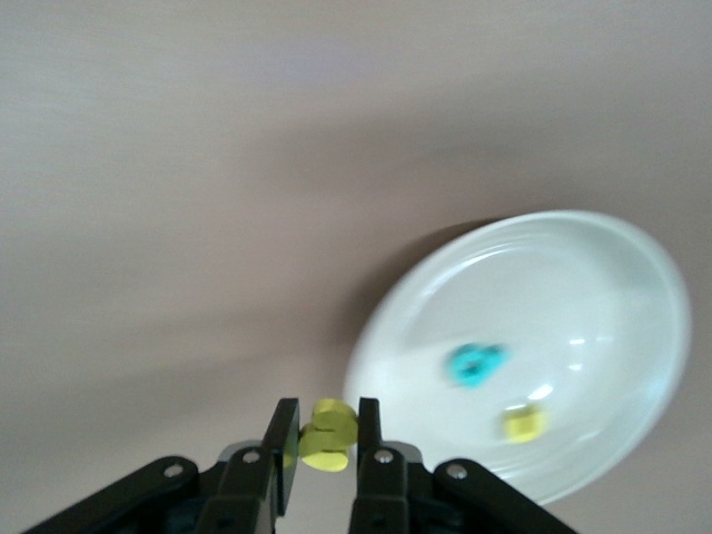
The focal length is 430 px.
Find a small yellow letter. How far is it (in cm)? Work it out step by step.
Location: (328, 435)
Edge pixels: (315, 468), (343, 402)
Span in the image = sqrt((343 - 315)^2 + (468 - 402)^2) = 72 px
Real span: about 2.6 cm
Distance = focal length * real span / span in the image = 430 * 2.6 / 72 = 15.5 cm
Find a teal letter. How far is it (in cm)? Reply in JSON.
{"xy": [477, 363], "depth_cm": 25.1}
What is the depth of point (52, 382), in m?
0.226
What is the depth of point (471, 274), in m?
0.231
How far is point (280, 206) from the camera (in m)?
0.213
